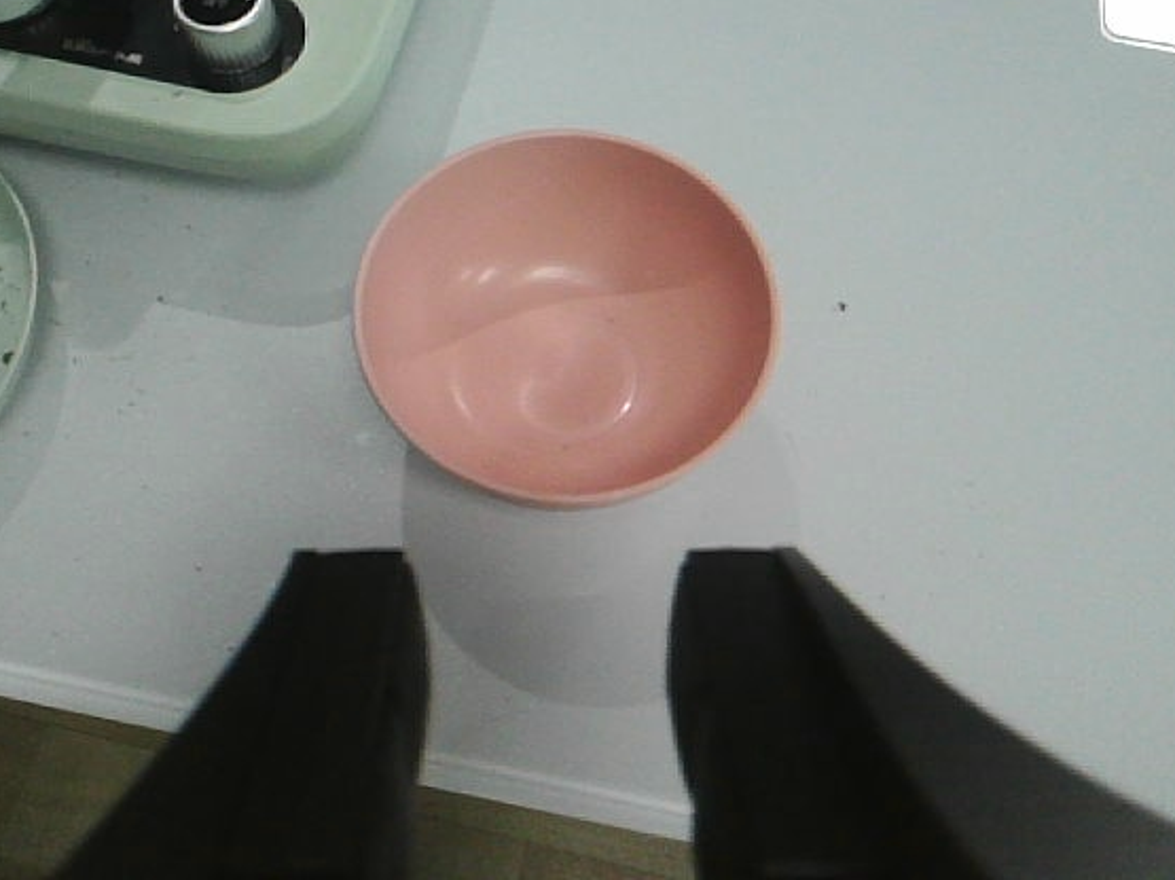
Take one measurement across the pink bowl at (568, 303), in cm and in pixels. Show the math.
Actual size ≈ 12.9 cm
Edge pixels: (426, 452), (701, 177)
Size in pixels = √((701 − 426)² + (452 − 177)²) = 389 px
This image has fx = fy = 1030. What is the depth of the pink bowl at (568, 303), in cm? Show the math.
Distance from the camera = focal length × actual size ÷ size in pixels = 1030 × 12.9 ÷ 389 = 34.2 cm
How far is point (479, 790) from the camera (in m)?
0.308
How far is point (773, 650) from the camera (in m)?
0.095
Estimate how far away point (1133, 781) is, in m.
0.306
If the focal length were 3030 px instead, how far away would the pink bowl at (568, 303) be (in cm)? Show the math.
Distance from the camera = focal length × actual size ÷ size in pixels = 3030 × 12.9 ÷ 389 = 100.5 cm
